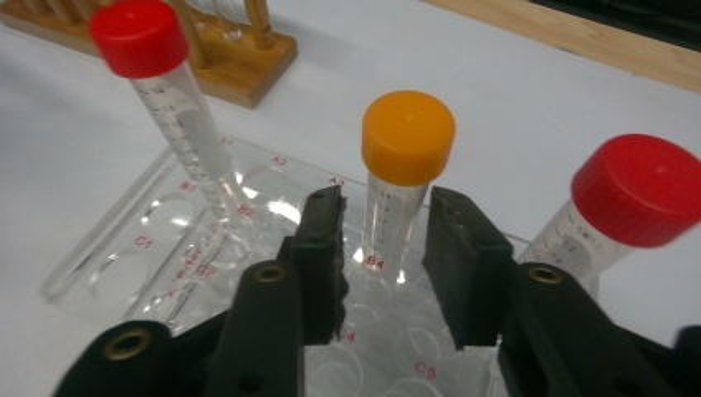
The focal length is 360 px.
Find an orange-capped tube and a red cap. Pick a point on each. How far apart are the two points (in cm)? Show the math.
Orange-capped tube: at (407, 121), depth ≈ 7.9 cm
Red cap: at (635, 182), depth ≈ 6.4 cm
Difference across the image ≈ 4.1 cm
Depth difference = 7.9 − 6.4 = 1.5 cm
Straight-line distance = √(difference across the image² + depth difference²) = √(4.1² + 1.5²) = 4.4 cm
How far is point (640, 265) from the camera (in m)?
0.192
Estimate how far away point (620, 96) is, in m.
0.262
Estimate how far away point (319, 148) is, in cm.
23.2
